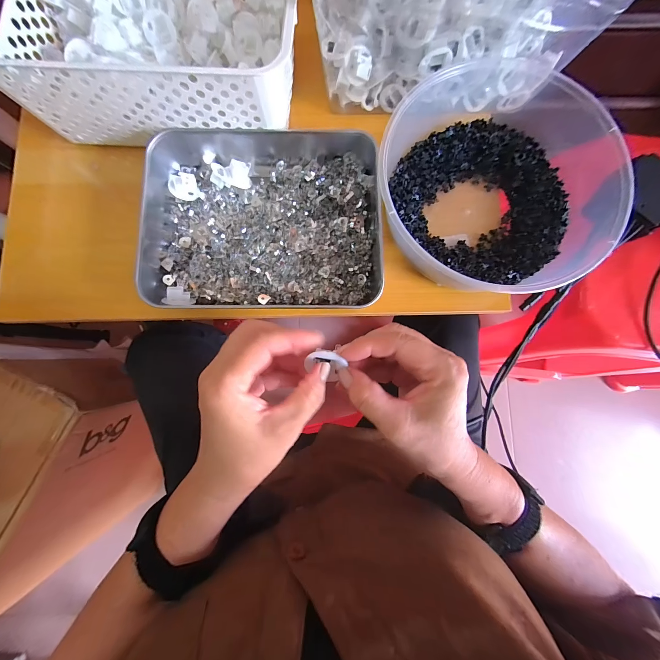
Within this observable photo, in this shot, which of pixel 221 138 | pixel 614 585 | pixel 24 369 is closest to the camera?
pixel 614 585

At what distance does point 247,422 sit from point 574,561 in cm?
27.4

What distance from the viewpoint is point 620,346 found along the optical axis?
0.39 metres

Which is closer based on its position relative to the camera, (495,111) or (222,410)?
(222,410)

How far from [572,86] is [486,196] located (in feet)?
0.41

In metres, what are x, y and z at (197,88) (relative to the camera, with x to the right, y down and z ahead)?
(-0.123, -0.223, 0.263)

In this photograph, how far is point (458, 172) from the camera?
34.7 centimetres

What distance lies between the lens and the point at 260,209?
343 mm

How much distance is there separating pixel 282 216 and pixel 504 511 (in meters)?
0.35

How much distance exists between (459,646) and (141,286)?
0.36 m

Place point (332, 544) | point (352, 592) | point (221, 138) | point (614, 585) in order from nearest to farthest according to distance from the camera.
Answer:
point (352, 592), point (332, 544), point (614, 585), point (221, 138)

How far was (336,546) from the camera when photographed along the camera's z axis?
0.19 meters

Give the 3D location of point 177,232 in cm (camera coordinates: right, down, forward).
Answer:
(-17.6, -11.3, 33.0)

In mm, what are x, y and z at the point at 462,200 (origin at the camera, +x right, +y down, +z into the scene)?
(164, -160, 352)

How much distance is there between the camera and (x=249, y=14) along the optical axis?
1.102ft

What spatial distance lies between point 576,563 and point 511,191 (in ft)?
1.23

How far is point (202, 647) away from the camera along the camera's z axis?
15.2cm

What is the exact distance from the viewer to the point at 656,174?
355 millimetres

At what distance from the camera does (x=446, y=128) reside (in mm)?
343

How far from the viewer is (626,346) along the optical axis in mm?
381

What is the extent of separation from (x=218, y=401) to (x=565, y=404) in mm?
1193

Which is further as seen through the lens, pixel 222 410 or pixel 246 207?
pixel 246 207

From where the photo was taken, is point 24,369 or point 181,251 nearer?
point 181,251
